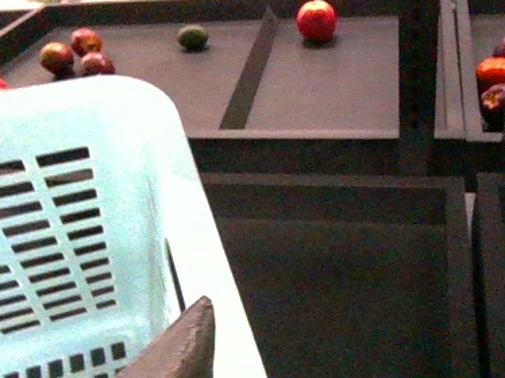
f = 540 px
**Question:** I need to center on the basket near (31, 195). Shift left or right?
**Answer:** The basket near (31, 195)? left.

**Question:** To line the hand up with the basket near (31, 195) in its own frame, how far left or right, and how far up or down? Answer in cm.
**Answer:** Shift 16.4cm to the left and 7.2cm down.

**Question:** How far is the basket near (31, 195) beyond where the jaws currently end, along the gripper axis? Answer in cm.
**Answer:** 17.3cm.

